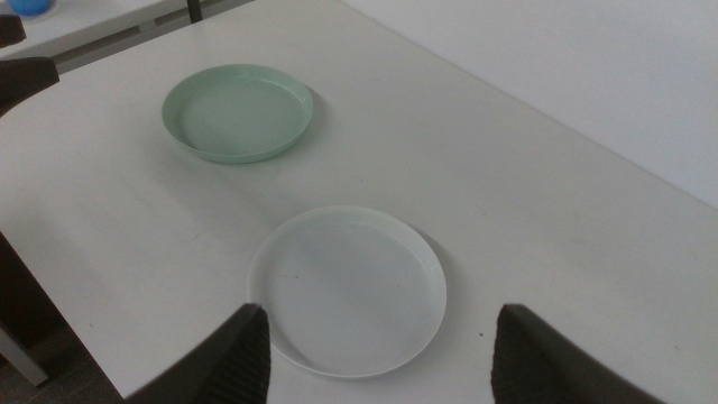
Question: Please give distance of pixel (695, 145) from the green bowl at pixel (238, 112).
A: 32 centimetres B: 55 centimetres
Answer: B

Question: In terms of distance from the camera, does the green bowl at pixel (238, 112) exceed the white bowl at pixel (349, 291)?
A: No B: Yes
Answer: B

Question: Pixel (108, 70) — depth?
A: 17 centimetres B: 34 centimetres C: 71 centimetres
Answer: C

